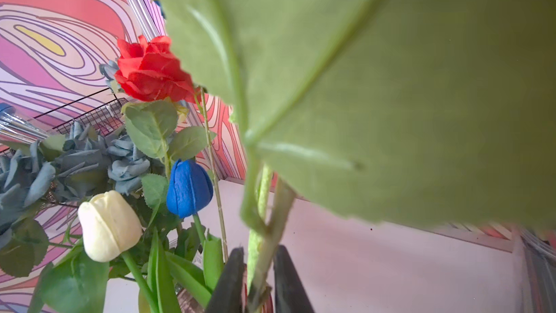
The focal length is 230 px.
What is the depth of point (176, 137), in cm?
24.4
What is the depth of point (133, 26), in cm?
70.4
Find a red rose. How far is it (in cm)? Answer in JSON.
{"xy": [150, 76], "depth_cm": 20.3}
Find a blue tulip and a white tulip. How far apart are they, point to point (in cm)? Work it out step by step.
Blue tulip: pixel (191, 186), depth: about 19.0 cm
White tulip: pixel (112, 229), depth: about 16.6 cm
Difference across the image: about 5.6 cm
Depth difference = 19.0 - 16.6 = 2.4 cm
Total distance = sqrt(difference across the image^2 + depth difference^2) = sqrt(5.6^2 + 2.4^2) = 6.1 cm
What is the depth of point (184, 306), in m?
0.187
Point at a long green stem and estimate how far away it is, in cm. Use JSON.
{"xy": [128, 258], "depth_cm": 18.3}
